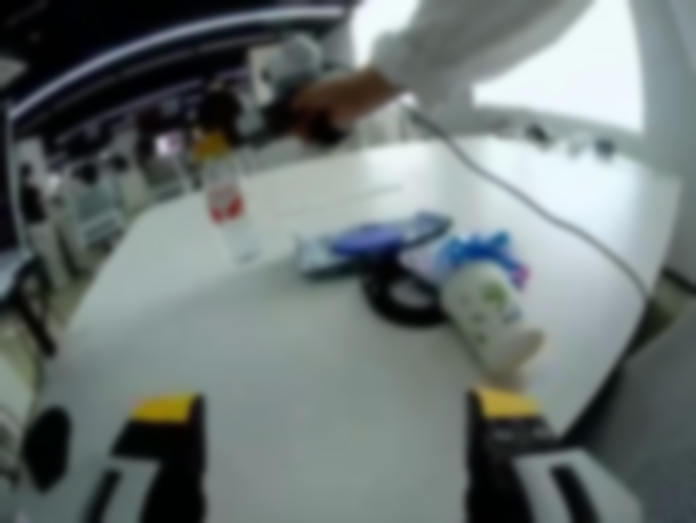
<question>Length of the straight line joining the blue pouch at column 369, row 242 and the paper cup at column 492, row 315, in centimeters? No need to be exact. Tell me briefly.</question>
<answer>Somewhere around 23 centimetres.</answer>
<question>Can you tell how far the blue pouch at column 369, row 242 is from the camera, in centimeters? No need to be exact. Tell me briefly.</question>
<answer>Approximately 40 centimetres.</answer>
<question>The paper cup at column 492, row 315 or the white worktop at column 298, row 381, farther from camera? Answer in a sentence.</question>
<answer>I'd go with the white worktop.</answer>
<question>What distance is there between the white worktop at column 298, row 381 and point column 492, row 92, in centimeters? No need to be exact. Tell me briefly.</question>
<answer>roughly 308 centimetres</answer>
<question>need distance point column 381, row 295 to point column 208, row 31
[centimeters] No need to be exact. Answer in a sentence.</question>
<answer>My estimate is 547 centimetres.</answer>
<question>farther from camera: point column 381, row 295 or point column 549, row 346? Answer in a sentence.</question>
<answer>The more distant is point column 381, row 295.</answer>
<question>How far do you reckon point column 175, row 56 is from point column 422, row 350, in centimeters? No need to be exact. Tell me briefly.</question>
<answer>~595 centimetres</answer>
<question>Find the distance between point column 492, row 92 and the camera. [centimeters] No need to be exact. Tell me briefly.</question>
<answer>Roughly 230 centimetres.</answer>
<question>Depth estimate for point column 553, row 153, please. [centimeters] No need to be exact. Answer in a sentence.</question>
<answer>Point column 553, row 153 sits about 101 centimetres away.</answer>
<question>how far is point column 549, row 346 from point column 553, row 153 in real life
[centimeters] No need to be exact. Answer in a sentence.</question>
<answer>I'd say 119 centimetres.</answer>
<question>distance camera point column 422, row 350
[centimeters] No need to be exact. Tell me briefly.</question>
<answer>Approximately 25 centimetres.</answer>
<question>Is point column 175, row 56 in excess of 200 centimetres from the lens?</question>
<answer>Yes</answer>
